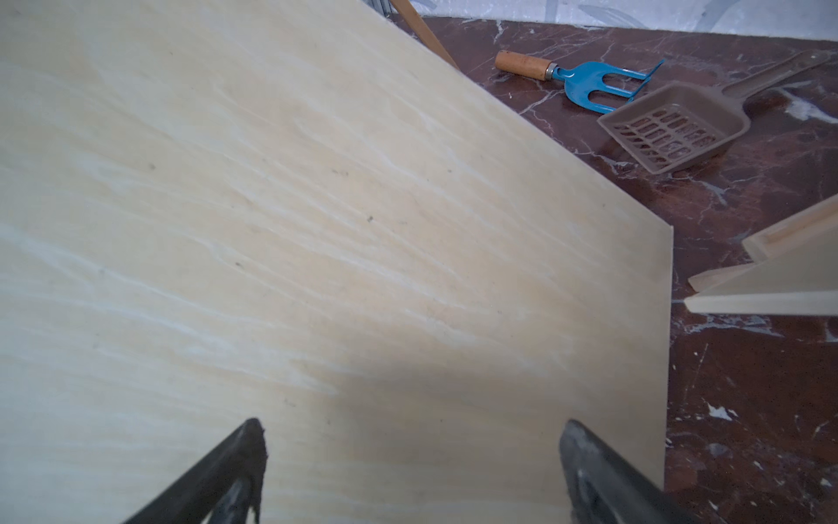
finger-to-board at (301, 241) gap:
0.099m
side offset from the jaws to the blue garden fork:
0.216m right
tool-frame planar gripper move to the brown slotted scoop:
0.274m right, then 0.069m up
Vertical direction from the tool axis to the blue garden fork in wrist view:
up
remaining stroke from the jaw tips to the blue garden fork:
0.369m
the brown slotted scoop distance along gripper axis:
0.274m
